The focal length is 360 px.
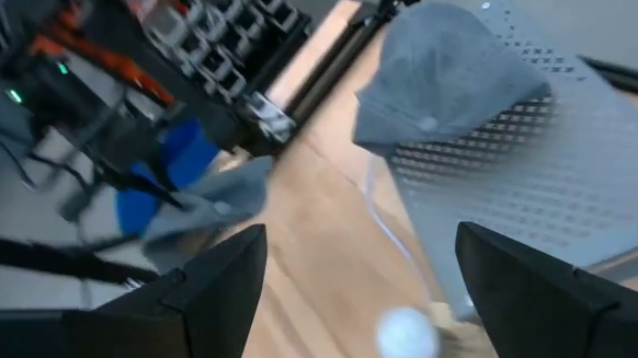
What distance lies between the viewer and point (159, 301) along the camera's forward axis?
0.200ft

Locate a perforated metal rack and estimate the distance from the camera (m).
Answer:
(544, 185), 0.309 m

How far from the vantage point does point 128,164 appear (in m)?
0.379

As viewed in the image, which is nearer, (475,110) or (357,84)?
(475,110)

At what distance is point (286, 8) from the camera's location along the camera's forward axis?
2.322 meters

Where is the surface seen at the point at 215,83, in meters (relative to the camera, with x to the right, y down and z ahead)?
(-0.676, -0.623, 2.323)

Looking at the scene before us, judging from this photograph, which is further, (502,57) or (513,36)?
(513,36)

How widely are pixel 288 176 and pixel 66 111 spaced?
42.0 centimetres

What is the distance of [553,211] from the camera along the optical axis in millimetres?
298

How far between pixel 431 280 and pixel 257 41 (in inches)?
86.38

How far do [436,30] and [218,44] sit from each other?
2107 millimetres

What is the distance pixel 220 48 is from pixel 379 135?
213.5 centimetres

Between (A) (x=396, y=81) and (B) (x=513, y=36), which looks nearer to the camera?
(A) (x=396, y=81)

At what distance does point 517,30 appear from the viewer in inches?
15.29

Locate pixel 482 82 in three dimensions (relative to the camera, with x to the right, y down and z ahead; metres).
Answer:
(0.138, -0.081, 0.295)

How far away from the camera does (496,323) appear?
86mm

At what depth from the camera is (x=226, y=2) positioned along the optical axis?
2.141 meters

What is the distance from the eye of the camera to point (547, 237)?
0.293m
